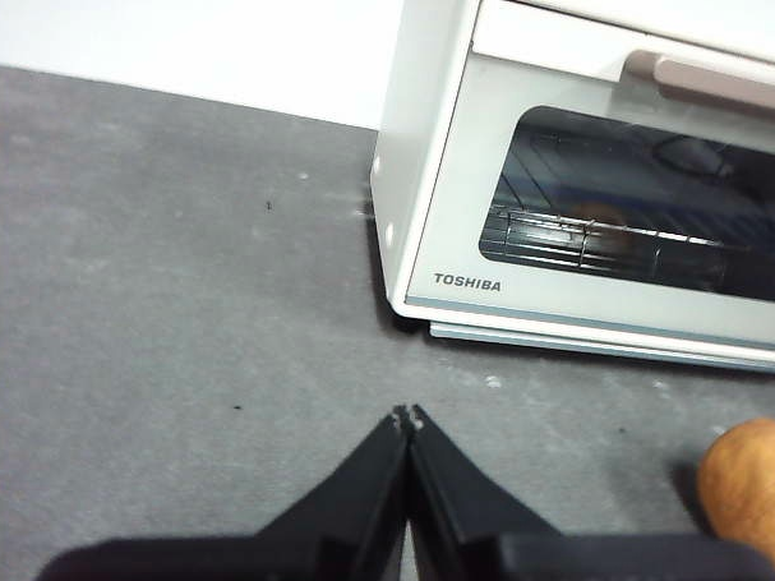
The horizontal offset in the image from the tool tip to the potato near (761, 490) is 156 mm to the right.
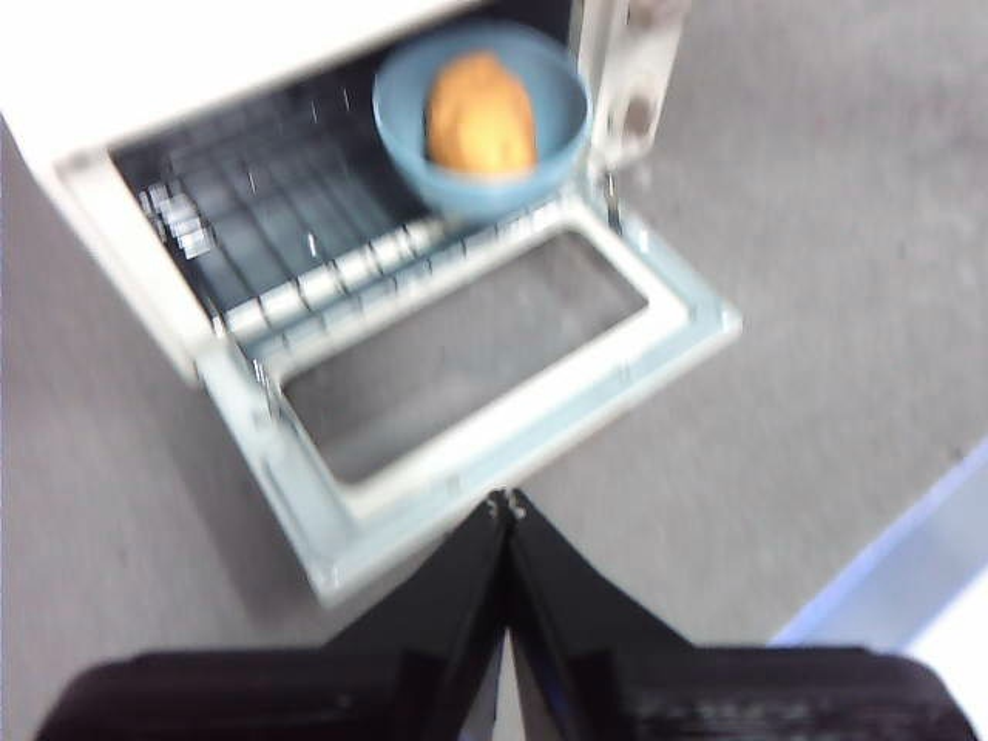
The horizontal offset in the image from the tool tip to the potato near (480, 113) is 15 mm to the left.
